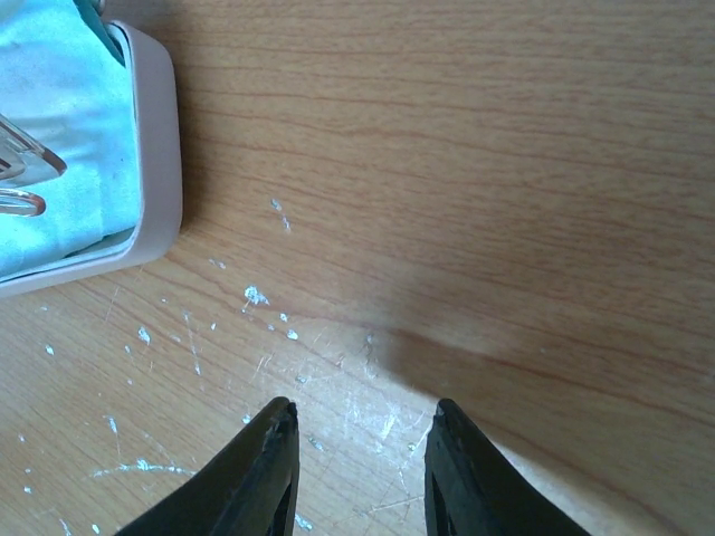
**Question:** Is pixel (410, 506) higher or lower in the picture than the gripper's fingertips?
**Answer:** Pixel (410, 506) is lower in the picture.

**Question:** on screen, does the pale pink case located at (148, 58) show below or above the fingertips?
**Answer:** In the photo, the pale pink case located at (148, 58) is above the fingertips.

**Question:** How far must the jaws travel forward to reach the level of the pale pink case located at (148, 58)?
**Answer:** About 6.2cm.

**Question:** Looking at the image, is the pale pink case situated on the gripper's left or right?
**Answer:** That's left.

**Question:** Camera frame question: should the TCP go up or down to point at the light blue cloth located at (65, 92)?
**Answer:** That's a move up.

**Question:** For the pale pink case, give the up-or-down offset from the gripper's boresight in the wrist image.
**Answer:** I'd say 6.9cm up.

